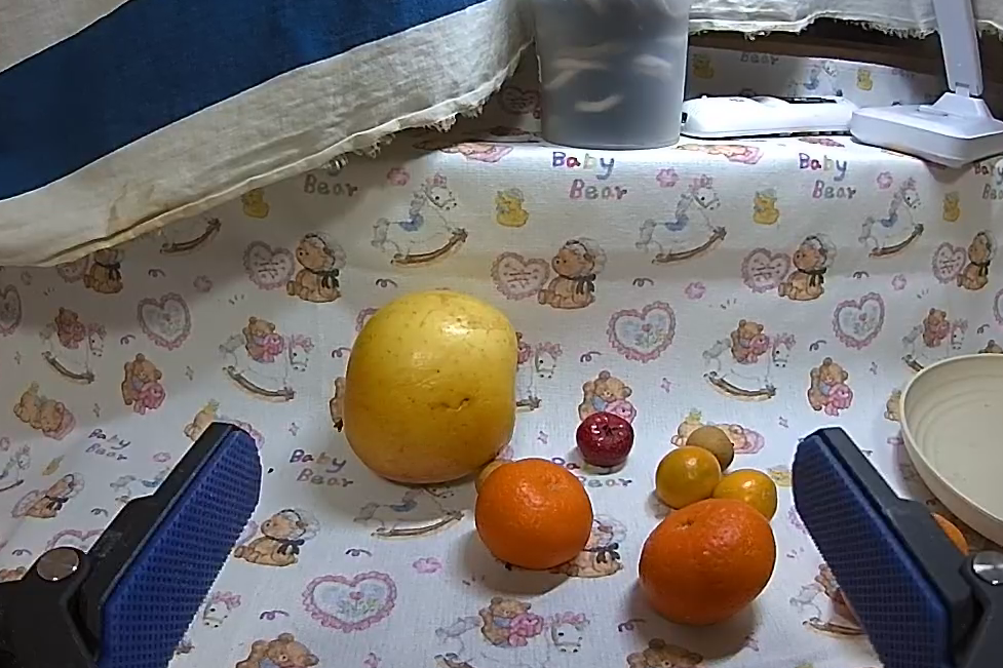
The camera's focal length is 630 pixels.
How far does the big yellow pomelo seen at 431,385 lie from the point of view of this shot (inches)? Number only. 9.6
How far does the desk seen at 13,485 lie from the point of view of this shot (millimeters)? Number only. 254
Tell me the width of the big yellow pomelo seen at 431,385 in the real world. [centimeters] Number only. 7.3
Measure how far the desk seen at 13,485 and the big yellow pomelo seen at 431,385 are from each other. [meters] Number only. 0.270
